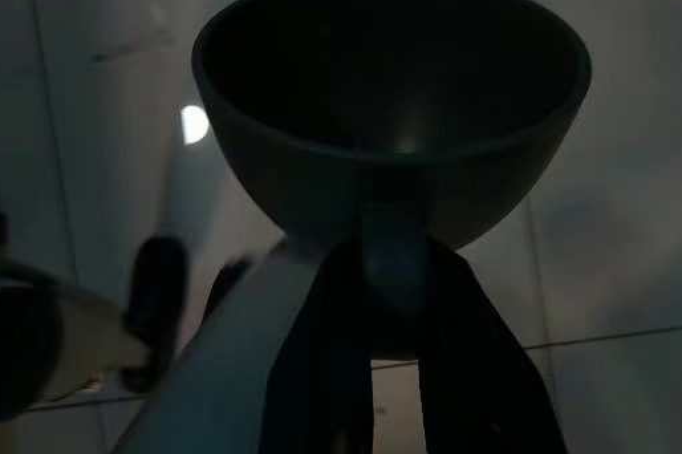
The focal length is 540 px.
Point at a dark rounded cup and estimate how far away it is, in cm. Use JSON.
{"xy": [429, 93], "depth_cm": 17.8}
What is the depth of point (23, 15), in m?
0.69
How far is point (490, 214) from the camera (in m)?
0.12
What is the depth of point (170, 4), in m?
0.67
